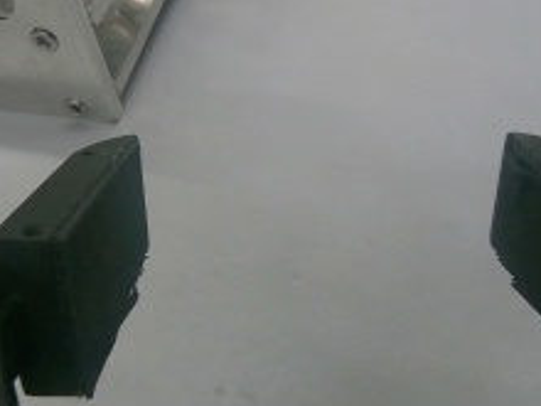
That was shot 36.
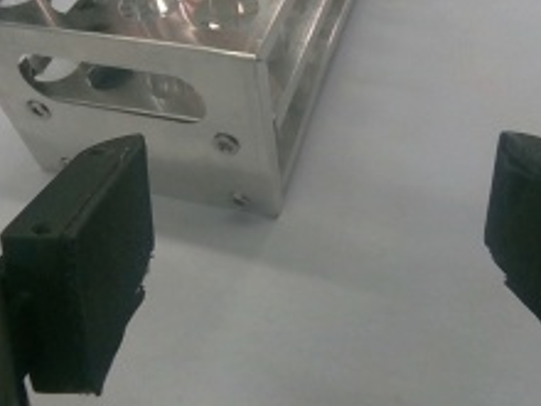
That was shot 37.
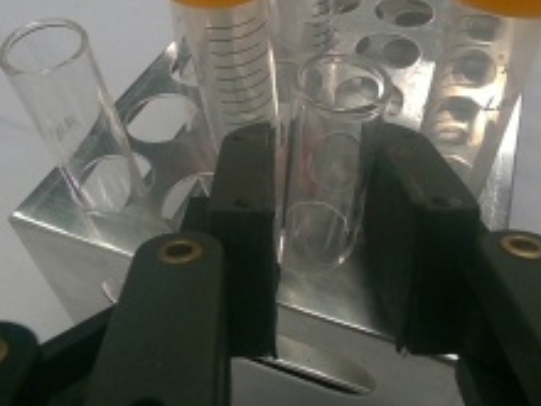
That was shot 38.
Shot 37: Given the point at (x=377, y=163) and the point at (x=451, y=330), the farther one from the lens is the point at (x=377, y=163).
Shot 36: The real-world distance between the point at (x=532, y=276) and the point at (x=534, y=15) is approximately 7.0 inches.
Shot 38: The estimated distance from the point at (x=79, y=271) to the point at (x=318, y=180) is 2.6 inches.
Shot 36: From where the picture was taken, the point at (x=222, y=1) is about 9.3 inches away.
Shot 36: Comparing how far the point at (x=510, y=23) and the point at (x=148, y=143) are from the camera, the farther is the point at (x=510, y=23).
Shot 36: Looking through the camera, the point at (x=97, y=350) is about 3.0 inches away.
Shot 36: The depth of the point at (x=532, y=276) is 3.5 inches.
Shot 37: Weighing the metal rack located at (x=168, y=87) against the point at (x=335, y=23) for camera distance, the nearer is the metal rack located at (x=168, y=87).
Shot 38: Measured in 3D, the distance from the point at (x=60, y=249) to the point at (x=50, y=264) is 0.4 inches.
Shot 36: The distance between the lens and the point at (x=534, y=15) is 8.7 inches.
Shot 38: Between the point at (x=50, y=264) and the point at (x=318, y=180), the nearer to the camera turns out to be the point at (x=318, y=180).
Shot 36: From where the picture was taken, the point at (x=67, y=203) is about 3.0 inches away.
